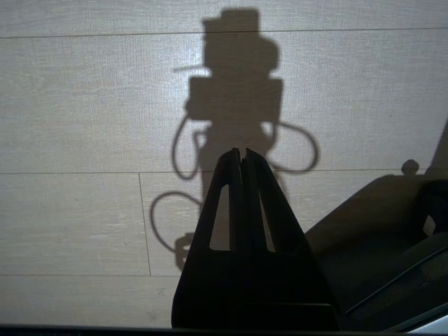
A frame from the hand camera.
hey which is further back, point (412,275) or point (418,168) point (418,168)
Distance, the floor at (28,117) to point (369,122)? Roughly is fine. approximately 50 cm
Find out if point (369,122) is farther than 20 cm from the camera yes
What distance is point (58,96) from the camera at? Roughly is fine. approximately 43 cm
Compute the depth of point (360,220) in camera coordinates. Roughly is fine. approximately 50 cm
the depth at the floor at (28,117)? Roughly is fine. approximately 44 cm
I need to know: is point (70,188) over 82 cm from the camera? no
